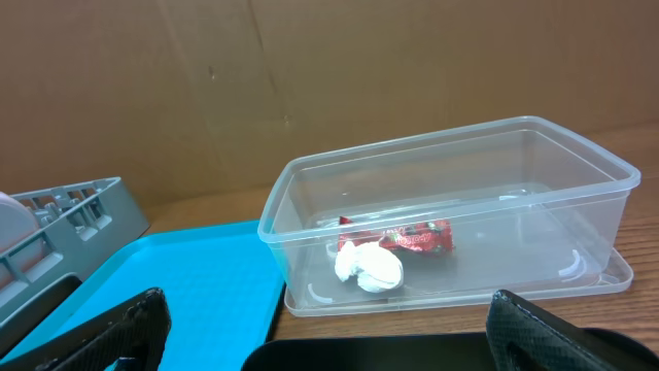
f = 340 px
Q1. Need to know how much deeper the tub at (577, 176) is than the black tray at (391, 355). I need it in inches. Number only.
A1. 3.1

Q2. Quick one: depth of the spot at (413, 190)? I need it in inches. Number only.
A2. 18.0

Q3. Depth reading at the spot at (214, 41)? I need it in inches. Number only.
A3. 21.6

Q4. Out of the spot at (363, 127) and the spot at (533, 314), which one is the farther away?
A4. spot at (363, 127)

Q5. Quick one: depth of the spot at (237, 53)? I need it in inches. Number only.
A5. 21.9

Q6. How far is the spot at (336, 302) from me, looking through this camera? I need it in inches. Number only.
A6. 13.2

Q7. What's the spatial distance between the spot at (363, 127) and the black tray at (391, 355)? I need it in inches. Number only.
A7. 16.3

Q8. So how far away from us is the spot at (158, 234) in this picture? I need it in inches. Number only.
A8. 21.3

